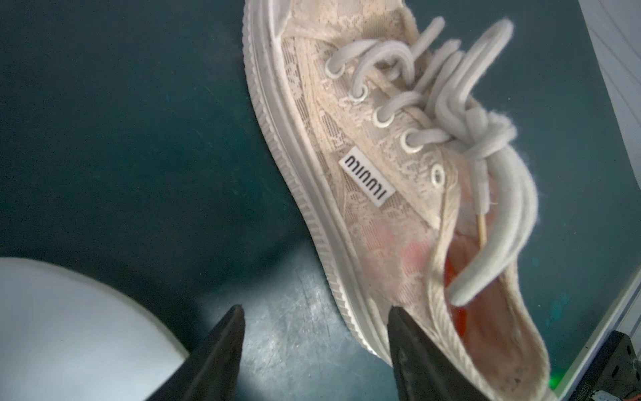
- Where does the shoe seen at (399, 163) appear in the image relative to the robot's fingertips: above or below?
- Above
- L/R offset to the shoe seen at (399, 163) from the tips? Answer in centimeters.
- Right: 3.9 centimeters
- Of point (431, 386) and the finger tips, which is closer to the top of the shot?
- The finger tips
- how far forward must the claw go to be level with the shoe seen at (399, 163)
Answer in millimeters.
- Around 42 millimeters
